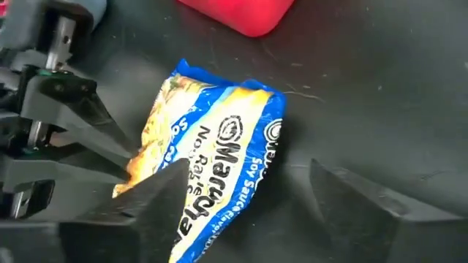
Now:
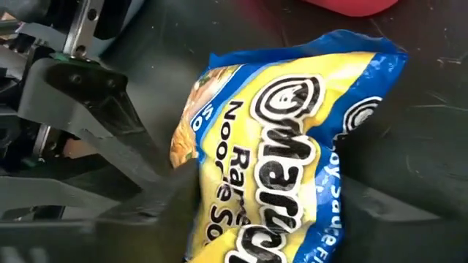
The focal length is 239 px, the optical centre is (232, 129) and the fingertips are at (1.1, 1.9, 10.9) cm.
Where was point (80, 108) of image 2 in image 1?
[65, 108]
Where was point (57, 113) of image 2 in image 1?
[48, 113]
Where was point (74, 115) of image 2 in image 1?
[61, 113]
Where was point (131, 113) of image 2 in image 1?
[102, 109]
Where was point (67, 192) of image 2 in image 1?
[60, 168]
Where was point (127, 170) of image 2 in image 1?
[103, 151]
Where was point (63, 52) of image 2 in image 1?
[46, 68]
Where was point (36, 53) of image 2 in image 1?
[27, 72]
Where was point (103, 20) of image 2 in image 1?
[74, 41]
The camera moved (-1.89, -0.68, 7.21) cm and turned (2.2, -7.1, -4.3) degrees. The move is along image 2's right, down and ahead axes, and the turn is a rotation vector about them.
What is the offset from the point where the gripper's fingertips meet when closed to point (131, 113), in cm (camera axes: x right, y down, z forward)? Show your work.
In image 1: (102, 109)
Lens distortion: small
With the camera's turn undone = (102, 109) rotated by (-2.2, 7.1, 4.3) degrees = (140, 111)
Disparity in x = 140 − 131 = 9 px, too small to triangulate
Depth ≈ 14.1 cm
Right of the camera = (x − centre x) × depth / focal length = (131 − 232) × 14.1 / 239 = -6.0 cm
Down from the camera = (y − centre y) × depth / focal length = (113 − 129) × 14.1 / 239 = -0.9 cm
Offset = (right, down, depth) − fingertips = (-6.0, -0.9, 14.1) − (1.1, 1.9, 10.9) = (-7.1, -2.8, 3.2) cm
If I closed now, would that point be between the fingertips? no
